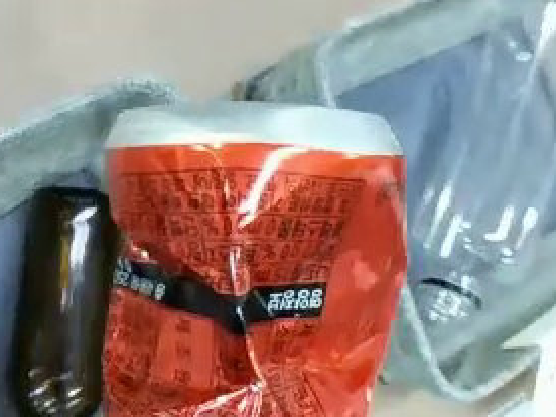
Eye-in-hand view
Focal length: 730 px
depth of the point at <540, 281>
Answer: It's about 20 inches away.
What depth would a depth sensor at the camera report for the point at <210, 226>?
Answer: Estimated at 4 inches.
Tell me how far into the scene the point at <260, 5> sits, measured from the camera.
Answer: Roughly 19 inches from the viewpoint.
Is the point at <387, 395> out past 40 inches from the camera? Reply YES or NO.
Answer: NO.
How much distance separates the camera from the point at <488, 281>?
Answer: Estimated at 20 inches.
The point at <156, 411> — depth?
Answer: Its depth is about 4 inches.
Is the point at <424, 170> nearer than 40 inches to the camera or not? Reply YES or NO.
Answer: YES.
